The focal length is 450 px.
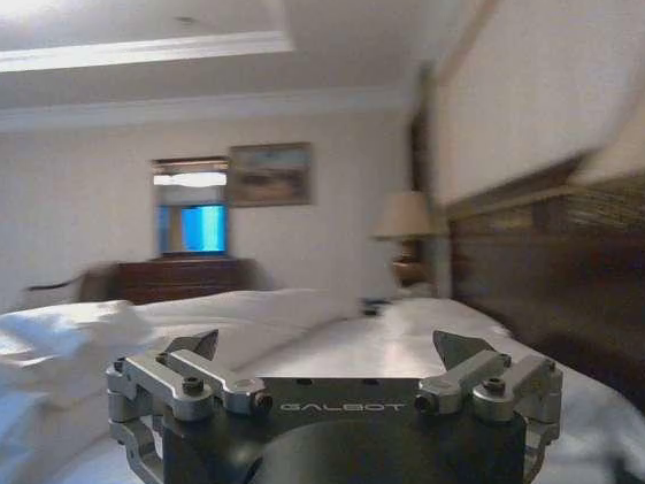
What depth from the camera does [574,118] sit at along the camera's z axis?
1.235 metres

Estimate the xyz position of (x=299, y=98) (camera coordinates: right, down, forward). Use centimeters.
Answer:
(-22.5, -139.6, 435.4)

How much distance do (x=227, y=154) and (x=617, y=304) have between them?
12.622 ft

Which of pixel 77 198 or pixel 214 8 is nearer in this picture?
pixel 214 8

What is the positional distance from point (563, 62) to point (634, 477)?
3.413ft

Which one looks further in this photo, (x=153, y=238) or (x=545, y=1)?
(x=153, y=238)

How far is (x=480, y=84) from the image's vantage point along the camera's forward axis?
2058mm

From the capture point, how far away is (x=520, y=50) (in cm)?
157.8

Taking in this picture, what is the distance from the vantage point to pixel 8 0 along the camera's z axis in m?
2.736

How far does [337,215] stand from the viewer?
432.5 cm

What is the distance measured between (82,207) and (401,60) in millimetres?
3357

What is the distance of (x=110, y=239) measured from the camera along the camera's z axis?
4.411m

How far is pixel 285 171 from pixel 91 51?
6.253 feet

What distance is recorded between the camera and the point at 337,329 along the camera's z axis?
2.173 meters

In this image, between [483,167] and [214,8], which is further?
[214,8]

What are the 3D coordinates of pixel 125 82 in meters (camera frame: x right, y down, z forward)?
(-1.740, -1.416, 3.890)

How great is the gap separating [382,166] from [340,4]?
5.742 feet

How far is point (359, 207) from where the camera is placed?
431.7 cm

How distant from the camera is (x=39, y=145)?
4469 mm

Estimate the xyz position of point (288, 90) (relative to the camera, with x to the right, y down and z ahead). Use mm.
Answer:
(-332, -1455, 4289)

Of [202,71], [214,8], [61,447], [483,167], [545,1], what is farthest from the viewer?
[202,71]

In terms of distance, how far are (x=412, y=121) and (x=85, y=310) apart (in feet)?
11.712

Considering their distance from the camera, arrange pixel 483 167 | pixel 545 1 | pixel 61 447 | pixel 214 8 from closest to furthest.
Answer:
pixel 61 447, pixel 545 1, pixel 483 167, pixel 214 8
